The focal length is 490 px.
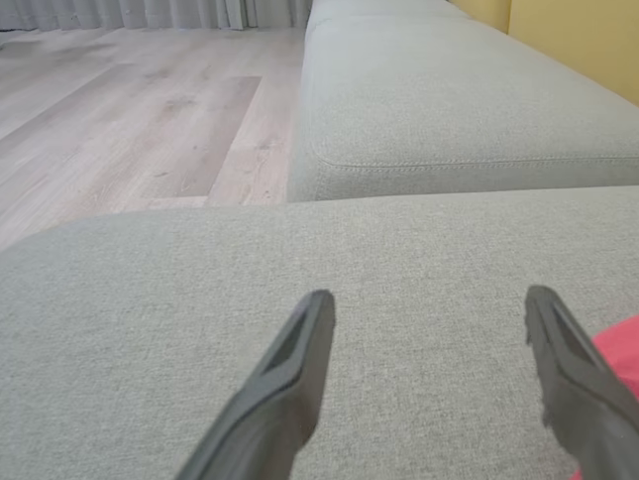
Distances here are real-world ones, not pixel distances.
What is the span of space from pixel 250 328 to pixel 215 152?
136.1 centimetres

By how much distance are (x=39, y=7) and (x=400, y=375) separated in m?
4.167

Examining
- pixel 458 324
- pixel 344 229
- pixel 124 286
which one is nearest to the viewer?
pixel 458 324

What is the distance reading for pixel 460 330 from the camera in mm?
255

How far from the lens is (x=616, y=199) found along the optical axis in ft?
1.256

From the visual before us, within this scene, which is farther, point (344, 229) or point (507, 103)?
point (507, 103)

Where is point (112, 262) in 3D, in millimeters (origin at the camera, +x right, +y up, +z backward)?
(-140, -16, -371)

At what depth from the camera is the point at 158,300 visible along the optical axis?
1.051ft

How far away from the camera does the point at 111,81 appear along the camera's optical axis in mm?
2360

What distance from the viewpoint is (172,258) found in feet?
1.194

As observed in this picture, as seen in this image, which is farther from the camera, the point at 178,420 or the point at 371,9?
the point at 371,9

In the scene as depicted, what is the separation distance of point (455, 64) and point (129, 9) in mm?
3339

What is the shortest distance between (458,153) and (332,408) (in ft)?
1.428

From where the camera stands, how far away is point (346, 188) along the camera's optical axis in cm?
58.7

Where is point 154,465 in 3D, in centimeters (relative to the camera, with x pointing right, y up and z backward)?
(-6.8, -9.5, -21.6)

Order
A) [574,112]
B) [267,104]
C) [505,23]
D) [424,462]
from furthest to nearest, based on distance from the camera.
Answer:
[267,104] > [505,23] > [574,112] > [424,462]

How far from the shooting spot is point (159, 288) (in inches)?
13.01

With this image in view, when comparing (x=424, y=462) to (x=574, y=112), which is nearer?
(x=424, y=462)

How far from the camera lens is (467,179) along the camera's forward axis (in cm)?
57.3

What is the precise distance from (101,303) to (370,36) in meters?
0.976

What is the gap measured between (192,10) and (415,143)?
3.411 m

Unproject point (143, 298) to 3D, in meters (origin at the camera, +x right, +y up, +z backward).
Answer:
(-0.106, -0.036, -0.325)

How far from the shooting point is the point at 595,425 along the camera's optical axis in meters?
0.066
